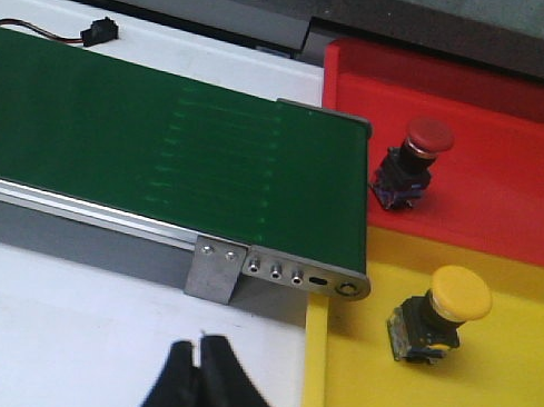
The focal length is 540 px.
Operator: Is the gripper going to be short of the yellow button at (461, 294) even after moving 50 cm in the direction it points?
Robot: Nope
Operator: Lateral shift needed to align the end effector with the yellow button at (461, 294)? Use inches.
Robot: 6.3 in right
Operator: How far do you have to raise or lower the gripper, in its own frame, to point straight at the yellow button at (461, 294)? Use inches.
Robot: 3.2 in down
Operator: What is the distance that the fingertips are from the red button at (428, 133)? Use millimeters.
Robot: 368 mm
